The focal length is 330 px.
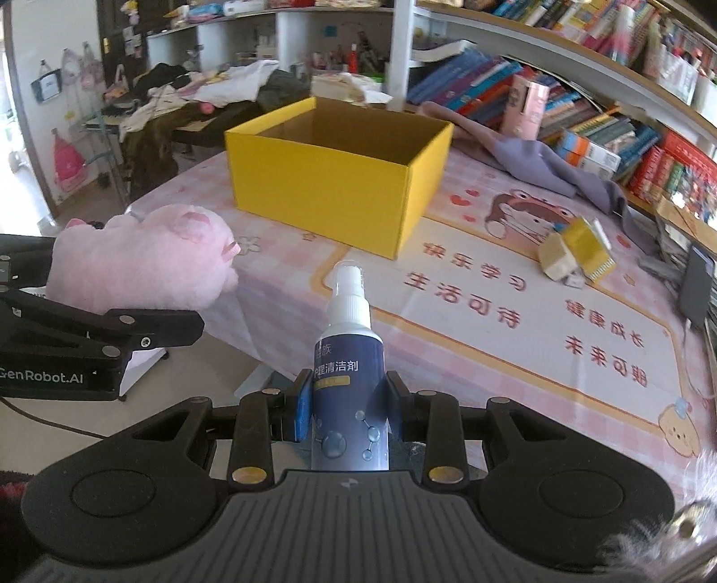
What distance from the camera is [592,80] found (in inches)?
21.84

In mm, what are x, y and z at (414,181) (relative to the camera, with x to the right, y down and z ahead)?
(70, -124, 332)

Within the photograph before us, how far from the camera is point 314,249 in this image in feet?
1.28

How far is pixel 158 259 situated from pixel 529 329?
0.34 meters

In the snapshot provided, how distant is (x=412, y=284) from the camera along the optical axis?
0.36 meters

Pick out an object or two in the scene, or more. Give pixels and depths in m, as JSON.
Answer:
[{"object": "pale block", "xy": [558, 262], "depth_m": 0.357}, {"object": "tape roll", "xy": [587, 251], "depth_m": 0.350}, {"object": "spray bottle", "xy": [350, 381], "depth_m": 0.123}]

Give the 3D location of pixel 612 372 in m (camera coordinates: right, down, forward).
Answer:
(0.300, 0.083, 0.283)

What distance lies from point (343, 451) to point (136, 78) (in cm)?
240.8

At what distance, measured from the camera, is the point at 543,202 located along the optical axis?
1.731 feet

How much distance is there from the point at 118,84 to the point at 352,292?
2.56 metres

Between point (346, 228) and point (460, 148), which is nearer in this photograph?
point (346, 228)

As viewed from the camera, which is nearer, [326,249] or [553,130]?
[326,249]

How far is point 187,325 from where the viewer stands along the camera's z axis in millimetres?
148

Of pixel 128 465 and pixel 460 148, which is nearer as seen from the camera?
pixel 128 465

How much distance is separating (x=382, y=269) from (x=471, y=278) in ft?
0.35

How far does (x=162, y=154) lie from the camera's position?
71.6cm

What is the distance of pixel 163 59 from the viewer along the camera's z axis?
105.6 centimetres

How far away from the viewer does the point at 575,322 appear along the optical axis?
1.091 feet
